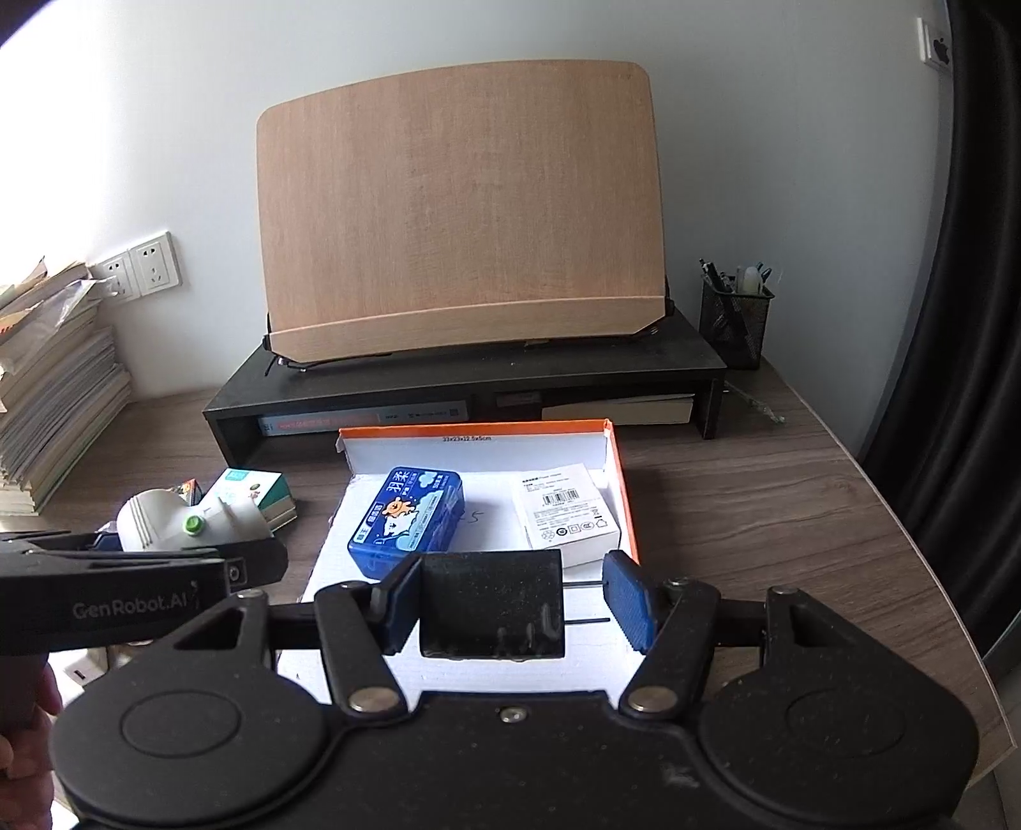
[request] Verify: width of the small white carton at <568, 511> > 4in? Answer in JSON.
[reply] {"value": false}
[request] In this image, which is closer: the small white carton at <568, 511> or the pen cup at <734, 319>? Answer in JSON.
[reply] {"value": "small white carton"}
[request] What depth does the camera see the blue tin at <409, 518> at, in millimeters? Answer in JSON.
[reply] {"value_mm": 318}
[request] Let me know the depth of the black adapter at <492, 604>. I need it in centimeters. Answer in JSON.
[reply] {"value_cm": 12}
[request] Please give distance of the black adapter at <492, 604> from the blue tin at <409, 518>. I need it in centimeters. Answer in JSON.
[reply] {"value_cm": 20}
